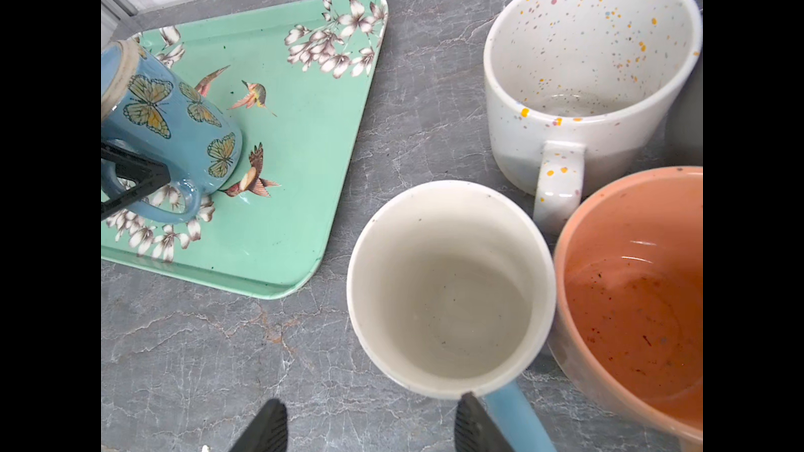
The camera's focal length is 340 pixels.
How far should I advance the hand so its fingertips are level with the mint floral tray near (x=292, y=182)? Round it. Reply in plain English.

For the fingertips to be even with the mint floral tray near (x=292, y=182), the arm must advance 24 cm.

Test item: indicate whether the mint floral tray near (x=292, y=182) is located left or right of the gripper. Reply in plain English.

In the photo, the mint floral tray near (x=292, y=182) is found to the left of the gripper.

